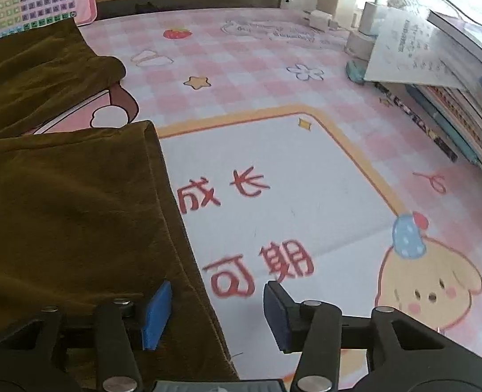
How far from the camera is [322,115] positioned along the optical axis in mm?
301

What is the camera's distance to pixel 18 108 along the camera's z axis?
24.6cm

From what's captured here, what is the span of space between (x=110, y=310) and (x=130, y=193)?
122 millimetres

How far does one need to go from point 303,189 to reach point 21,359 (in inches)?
8.08

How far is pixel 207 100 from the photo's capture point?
0.965 ft

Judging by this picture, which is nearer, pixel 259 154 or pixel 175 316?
pixel 175 316

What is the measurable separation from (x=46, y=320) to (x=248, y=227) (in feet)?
0.471

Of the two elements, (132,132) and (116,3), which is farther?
(116,3)

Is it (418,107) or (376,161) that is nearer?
(376,161)

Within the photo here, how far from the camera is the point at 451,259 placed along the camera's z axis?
208 mm

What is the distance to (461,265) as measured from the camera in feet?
0.672

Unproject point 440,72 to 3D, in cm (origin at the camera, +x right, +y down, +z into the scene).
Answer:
(22.1, -13.6, 29.9)

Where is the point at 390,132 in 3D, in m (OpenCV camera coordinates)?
(0.149, -0.063, 0.301)

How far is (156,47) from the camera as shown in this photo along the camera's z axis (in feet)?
1.197

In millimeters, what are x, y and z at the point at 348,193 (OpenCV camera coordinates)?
(79, -3, 237)

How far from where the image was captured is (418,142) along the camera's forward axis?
0.300m

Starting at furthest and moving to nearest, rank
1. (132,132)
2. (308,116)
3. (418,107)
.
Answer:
(418,107)
(308,116)
(132,132)

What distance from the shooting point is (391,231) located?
8.57 inches

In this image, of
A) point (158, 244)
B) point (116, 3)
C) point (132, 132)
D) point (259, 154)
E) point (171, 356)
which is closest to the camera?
point (171, 356)

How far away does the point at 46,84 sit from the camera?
282mm

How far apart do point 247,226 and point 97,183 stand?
101 mm

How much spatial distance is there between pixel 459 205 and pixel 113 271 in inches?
10.87

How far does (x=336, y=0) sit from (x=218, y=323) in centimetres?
50.6
